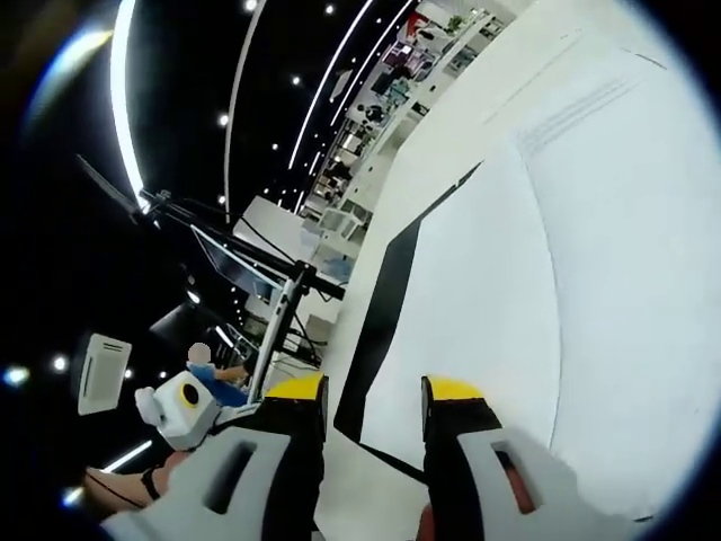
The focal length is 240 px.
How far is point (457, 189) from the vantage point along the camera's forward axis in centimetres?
26.8

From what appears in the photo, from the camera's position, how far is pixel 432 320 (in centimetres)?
20.6

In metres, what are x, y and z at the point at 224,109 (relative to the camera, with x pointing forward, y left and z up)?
(2.041, 1.825, 2.093)

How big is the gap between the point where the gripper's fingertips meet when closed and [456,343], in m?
0.069

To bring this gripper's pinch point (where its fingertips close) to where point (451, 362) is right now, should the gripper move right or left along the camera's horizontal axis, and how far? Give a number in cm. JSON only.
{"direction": "right", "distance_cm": 5.4}

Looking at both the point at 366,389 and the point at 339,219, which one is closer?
the point at 366,389

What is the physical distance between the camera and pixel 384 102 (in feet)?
14.927

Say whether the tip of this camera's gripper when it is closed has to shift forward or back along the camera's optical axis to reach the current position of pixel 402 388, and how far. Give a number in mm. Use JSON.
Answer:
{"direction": "forward", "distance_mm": 68}

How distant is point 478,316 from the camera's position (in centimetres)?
15.2

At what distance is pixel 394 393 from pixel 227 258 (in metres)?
0.434

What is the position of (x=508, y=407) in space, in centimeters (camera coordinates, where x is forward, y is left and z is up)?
(9.3, -7.1, -6.7)

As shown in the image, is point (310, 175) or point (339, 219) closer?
point (339, 219)

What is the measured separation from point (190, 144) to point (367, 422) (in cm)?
344.9

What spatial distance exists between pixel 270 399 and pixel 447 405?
6.7 cm

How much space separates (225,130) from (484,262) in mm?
3452

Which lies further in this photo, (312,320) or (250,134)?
(250,134)

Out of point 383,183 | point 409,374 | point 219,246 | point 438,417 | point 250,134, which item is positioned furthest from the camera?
point 250,134

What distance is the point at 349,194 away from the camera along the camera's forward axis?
2923 millimetres

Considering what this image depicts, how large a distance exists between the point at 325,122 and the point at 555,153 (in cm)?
631.4

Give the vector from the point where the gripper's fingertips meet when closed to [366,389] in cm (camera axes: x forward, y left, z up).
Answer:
(13.0, 0.7, -7.0)

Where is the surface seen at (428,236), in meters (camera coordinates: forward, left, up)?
(0.294, -0.075, 0.050)

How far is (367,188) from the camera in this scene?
8.672ft

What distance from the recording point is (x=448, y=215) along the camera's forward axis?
264 mm

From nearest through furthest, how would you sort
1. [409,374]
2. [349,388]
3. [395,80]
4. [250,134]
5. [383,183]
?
[409,374] → [349,388] → [383,183] → [250,134] → [395,80]

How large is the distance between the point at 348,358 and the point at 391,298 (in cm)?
12.5

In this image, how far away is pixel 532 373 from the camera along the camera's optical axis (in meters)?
0.091

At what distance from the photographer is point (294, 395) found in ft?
0.257
